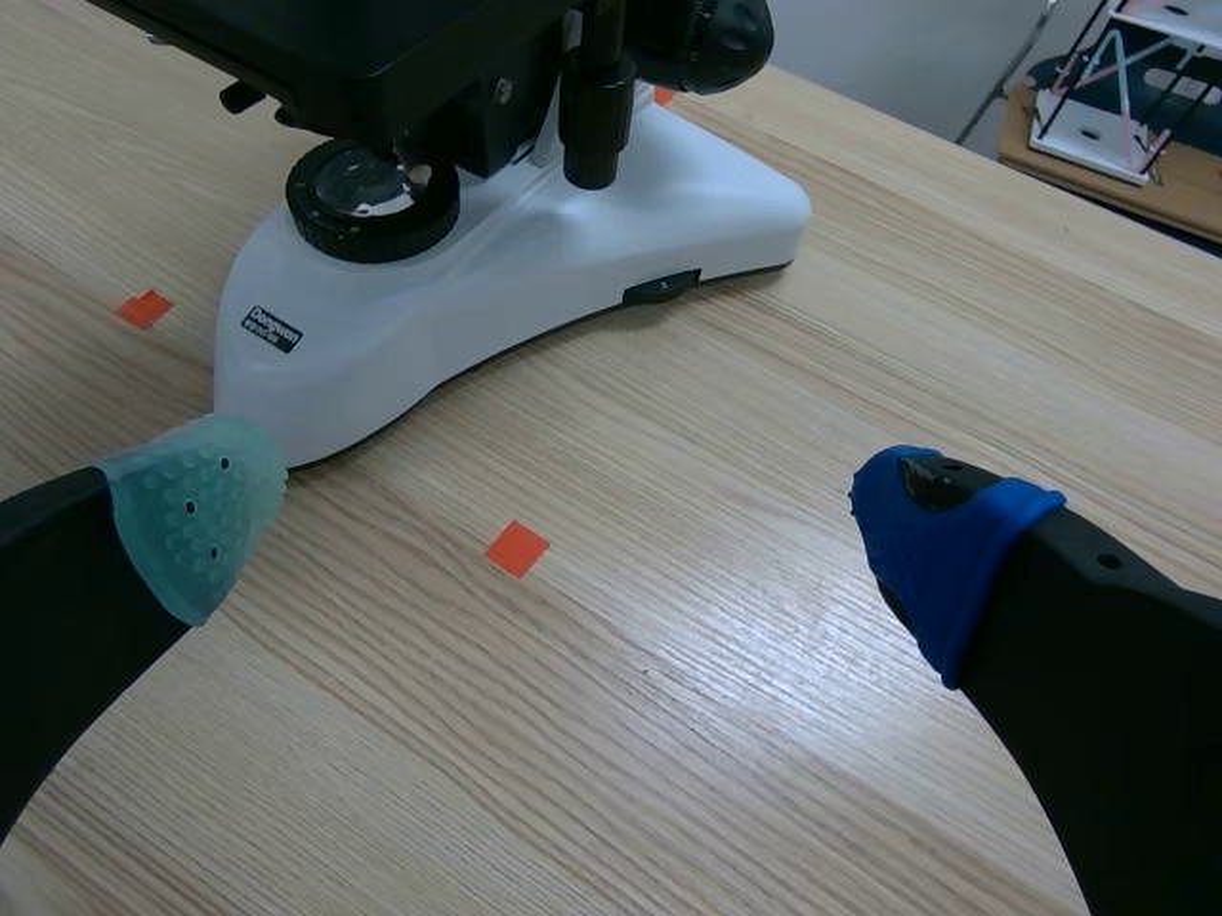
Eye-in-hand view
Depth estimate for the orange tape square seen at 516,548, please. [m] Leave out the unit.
0.305
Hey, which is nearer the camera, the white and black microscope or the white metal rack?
white and black microscope
